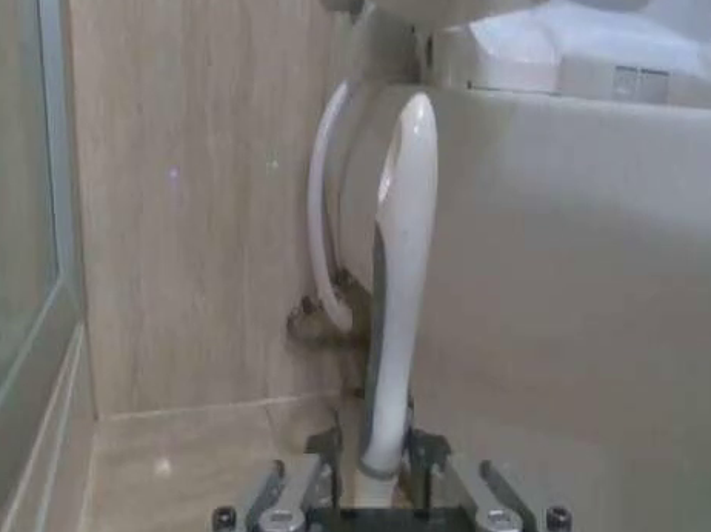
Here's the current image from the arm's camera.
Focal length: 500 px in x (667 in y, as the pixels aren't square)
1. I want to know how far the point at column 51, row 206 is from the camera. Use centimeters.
57.9 cm.
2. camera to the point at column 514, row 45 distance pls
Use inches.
17.9 in.
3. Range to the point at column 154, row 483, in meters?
0.518 m.
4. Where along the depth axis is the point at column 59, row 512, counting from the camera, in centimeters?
46.6 cm.
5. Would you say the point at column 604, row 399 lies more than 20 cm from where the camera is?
Yes.
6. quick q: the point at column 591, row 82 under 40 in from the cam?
Yes.
